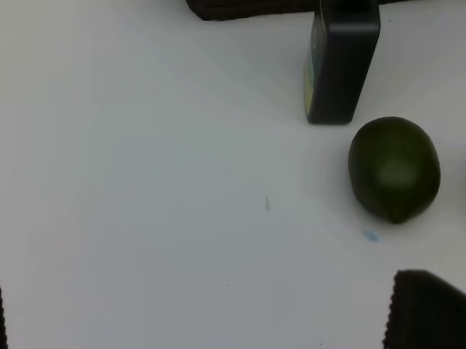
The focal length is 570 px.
| the dark green bottle located at (343, 63) approach depth from the fingertips | 0.28 metres |
| the green fruit located at (393, 168) forward offset from fingertips along the approach axis | 0.23 metres |
| left or right from the gripper to the dark green bottle located at (343, 63) | right |
| the green fruit located at (393, 168) L/R of the gripper | right |
